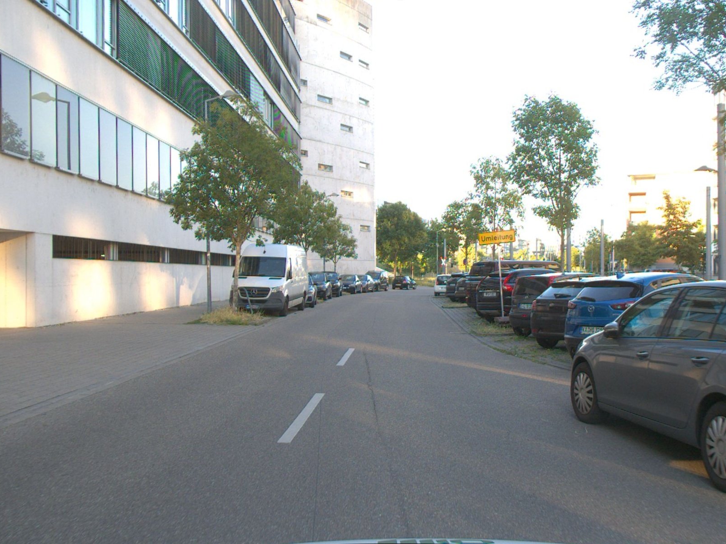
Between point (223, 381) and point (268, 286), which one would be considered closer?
point (223, 381)

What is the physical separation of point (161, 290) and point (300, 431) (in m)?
22.5

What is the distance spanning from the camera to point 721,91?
10.8 m

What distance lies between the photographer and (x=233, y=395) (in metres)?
9.41

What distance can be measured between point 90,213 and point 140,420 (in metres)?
15.9

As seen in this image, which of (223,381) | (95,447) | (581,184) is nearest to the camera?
(95,447)

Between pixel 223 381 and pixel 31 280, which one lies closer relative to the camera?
pixel 223 381

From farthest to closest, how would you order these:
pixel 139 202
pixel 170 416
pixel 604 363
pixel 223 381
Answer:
pixel 139 202
pixel 223 381
pixel 170 416
pixel 604 363

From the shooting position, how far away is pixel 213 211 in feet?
75.1

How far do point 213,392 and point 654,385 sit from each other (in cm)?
564

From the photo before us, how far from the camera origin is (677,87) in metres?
11.7

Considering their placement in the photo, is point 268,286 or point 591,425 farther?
point 268,286

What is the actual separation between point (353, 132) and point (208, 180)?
53.7 meters

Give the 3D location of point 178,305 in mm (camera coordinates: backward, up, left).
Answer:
(-30703, -1310, 7638)

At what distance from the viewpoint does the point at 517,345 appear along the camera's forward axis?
14.6 m

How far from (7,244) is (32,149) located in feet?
7.78

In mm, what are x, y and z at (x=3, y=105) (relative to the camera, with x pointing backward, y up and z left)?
(-19047, 4032, 9119)

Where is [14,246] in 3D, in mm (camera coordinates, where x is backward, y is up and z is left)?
(-19089, 614, 8868)

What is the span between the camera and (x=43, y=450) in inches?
259

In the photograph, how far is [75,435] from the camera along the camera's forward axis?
7.13m

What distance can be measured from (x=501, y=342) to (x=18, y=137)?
1250cm

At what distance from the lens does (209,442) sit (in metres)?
6.86

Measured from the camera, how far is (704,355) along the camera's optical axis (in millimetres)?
5508
